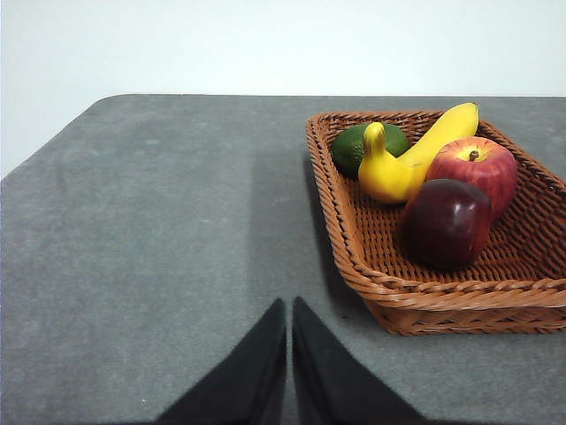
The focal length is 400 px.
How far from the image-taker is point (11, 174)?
1.437 feet

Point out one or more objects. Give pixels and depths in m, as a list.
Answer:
- green fruit (349, 146): 0.404 m
- wicker basket (355, 258): 0.230 m
- yellow banana (416, 156): 0.366 m
- red apple (472, 168): 0.314 m

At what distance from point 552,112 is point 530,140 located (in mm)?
152

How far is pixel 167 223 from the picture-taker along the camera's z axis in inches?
14.46

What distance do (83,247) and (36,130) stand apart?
49.9cm

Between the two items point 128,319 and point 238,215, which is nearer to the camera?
point 128,319

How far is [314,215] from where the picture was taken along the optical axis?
1.261 feet

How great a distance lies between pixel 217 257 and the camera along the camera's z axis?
1.080 ft

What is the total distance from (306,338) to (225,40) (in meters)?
0.645

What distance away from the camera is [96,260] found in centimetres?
32.1

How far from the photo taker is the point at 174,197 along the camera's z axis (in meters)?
0.406

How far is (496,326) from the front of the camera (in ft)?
0.838

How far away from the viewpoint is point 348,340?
0.852ft

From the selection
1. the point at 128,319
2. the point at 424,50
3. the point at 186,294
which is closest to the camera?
the point at 128,319

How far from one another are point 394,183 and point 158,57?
19.60 inches

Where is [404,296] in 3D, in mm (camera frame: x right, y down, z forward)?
(60, 43, 210)

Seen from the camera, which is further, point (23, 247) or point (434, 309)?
point (23, 247)

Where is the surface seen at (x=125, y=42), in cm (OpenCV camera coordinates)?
(-26.2, -27.1, 64.4)
